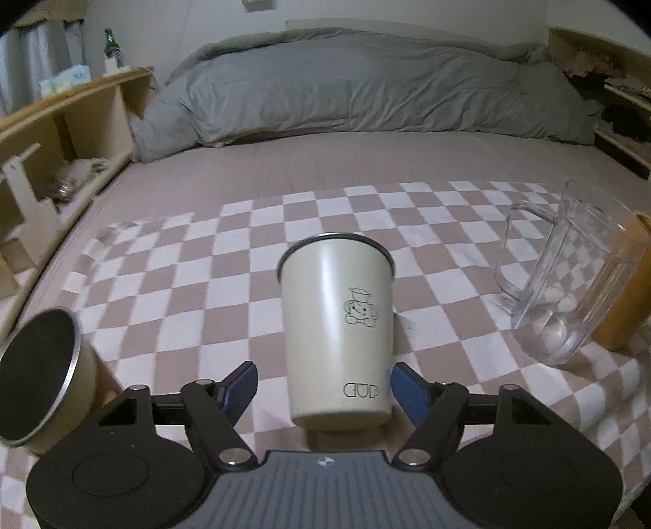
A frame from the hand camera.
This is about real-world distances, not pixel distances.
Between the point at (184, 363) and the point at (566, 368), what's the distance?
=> approximately 31.5 centimeters
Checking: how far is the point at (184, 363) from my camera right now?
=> approximately 21.5 centimeters
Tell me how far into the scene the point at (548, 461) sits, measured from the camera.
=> approximately 4.7 centimeters
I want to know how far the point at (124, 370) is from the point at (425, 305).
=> approximately 26.0 centimeters
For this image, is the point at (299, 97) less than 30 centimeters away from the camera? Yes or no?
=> no
